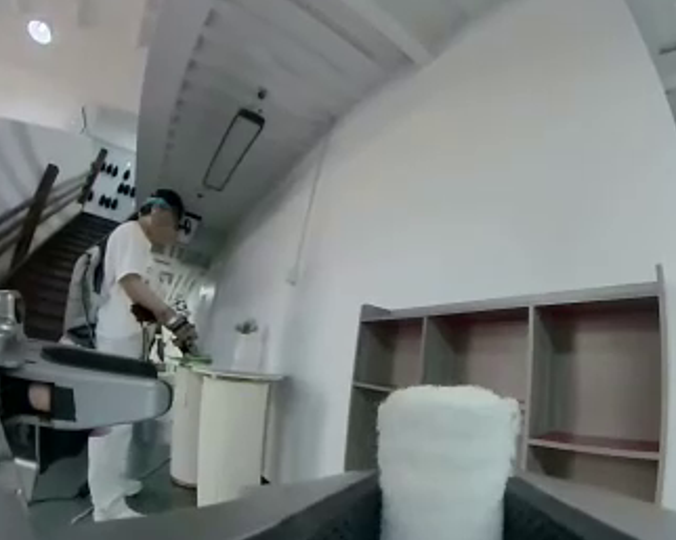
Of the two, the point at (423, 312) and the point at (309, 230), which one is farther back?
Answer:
Looks like the point at (309, 230).
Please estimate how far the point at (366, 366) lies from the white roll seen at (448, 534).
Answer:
Close to 97.7 cm.
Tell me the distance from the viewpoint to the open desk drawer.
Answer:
No open desk drawer in view, so I can't say.
